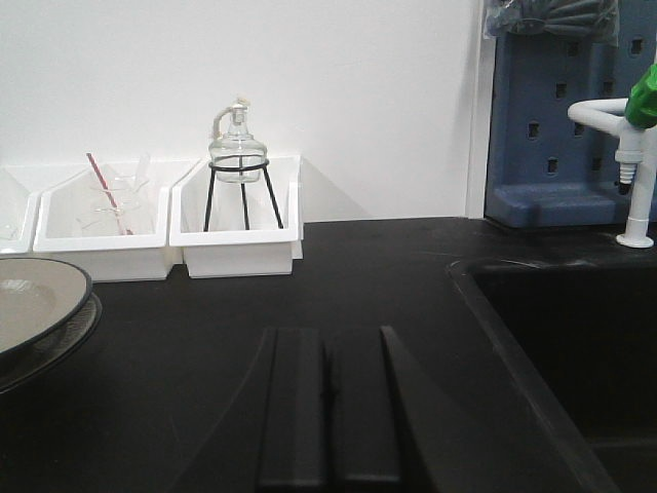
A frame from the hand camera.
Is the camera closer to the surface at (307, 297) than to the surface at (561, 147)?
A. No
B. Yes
B
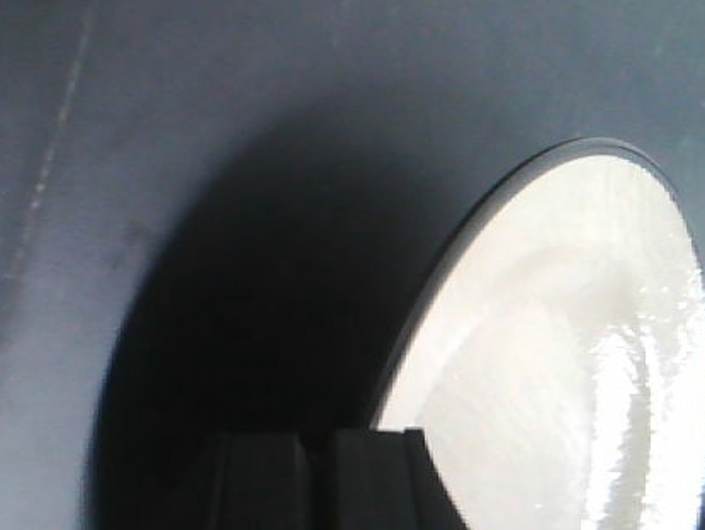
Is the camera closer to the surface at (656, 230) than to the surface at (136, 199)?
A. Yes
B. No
B
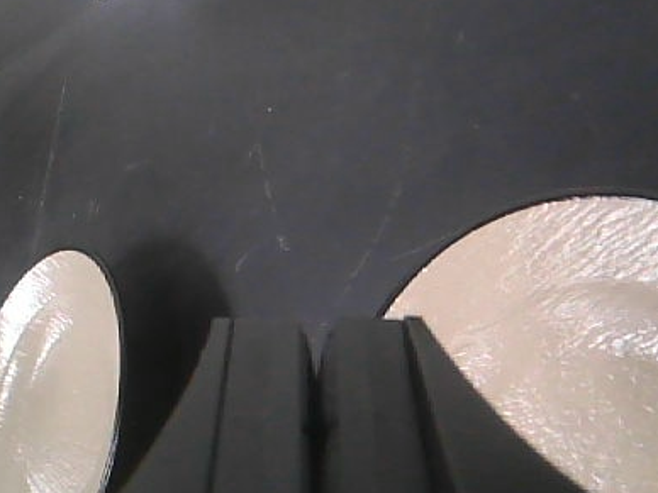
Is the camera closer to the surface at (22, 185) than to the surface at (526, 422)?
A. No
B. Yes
A
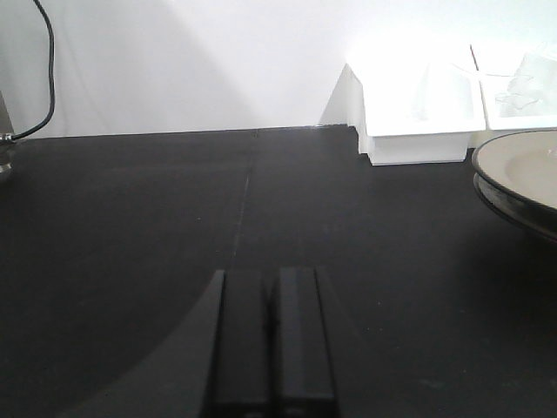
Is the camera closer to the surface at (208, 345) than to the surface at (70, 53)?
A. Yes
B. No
A
